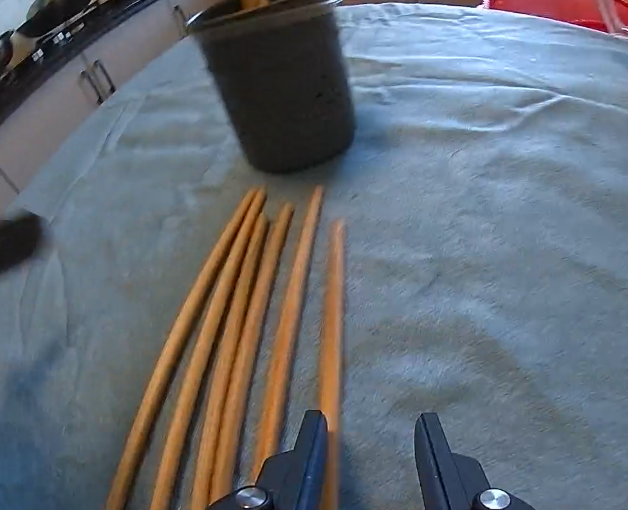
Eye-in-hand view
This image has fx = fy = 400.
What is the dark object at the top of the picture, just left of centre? A dark grey cup-shaped container
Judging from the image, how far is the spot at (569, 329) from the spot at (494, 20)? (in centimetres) Just about 36.4 cm.
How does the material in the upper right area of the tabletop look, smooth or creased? It looks creased, with wrinkles and folds running across it.
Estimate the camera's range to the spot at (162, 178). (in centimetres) The spot at (162, 178) sits about 26.9 cm away.
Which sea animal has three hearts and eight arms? The octopus has three hearts and eight arms.
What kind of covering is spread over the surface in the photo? A wrinkled blue-grey cloth covers the surface.
